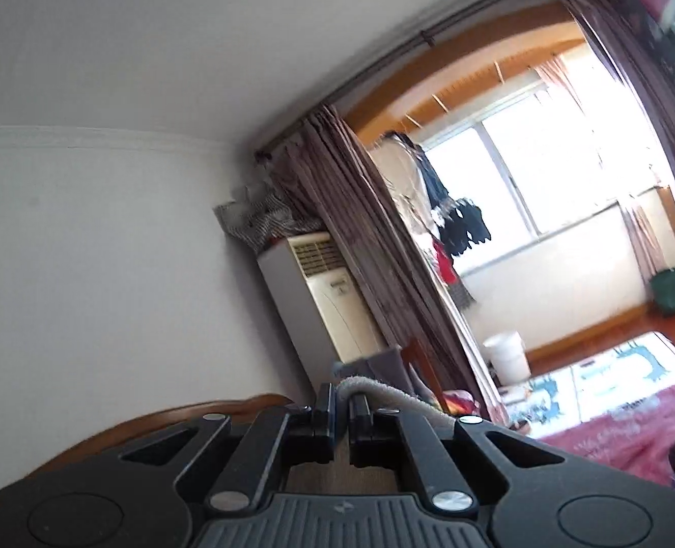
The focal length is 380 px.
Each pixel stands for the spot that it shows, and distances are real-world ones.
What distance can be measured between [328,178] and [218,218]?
70.6cm

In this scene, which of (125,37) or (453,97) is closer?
(125,37)

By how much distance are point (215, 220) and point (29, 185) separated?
3.609ft

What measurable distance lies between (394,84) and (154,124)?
1421mm

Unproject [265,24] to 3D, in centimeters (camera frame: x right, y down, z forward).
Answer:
(-34.3, -120.3, 151.1)

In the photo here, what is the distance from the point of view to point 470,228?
232.1 cm

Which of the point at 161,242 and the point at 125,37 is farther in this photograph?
the point at 161,242

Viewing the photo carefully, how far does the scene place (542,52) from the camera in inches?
94.59

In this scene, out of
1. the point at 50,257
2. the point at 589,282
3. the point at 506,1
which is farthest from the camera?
the point at 589,282

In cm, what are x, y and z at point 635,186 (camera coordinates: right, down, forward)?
(241.7, -77.2, 232.8)

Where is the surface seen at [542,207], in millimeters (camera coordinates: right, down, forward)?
(1769, -601, 2912)

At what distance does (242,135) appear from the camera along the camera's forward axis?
7.833ft

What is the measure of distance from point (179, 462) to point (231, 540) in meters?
0.027

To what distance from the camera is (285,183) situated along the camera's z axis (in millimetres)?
2427

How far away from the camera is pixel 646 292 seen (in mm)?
2420

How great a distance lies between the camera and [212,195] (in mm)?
2174

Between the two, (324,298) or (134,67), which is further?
(324,298)

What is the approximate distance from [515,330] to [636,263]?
50.32 inches

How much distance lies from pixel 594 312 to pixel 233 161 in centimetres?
311.8

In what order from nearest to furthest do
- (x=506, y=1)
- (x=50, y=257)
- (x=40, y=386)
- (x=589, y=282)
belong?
1. (x=40, y=386)
2. (x=50, y=257)
3. (x=506, y=1)
4. (x=589, y=282)

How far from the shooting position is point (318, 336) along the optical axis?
6.441 feet

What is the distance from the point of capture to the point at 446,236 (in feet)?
7.964

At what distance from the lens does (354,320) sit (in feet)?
6.987
